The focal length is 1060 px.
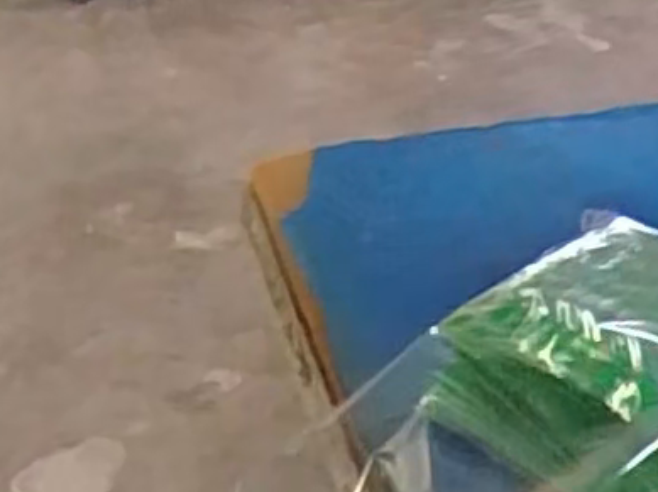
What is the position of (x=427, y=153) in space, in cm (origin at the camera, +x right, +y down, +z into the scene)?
(7.3, -6.9, 77.6)

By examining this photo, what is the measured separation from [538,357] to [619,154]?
0.28 meters

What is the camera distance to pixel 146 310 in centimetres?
192.7

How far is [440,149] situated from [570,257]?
0.673 ft

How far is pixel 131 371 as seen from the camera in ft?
5.74

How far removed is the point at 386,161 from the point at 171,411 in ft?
3.18

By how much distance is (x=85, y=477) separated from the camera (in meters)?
1.55

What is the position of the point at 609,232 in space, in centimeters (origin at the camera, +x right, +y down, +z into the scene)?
(16.5, -0.8, 61.6)

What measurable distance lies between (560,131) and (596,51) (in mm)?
1566

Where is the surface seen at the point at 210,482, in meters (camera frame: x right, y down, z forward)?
(-0.157, 0.314, 1.497)

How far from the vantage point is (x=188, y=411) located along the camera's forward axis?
1.63m

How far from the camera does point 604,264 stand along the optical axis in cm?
58.4

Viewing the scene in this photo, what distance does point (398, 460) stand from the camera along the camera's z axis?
558 millimetres

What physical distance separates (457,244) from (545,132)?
4.83 inches

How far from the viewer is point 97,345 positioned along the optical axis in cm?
182.8

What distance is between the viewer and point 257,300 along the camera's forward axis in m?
1.83

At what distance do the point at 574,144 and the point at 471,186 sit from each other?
0.09 metres

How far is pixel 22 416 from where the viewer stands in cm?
166.2
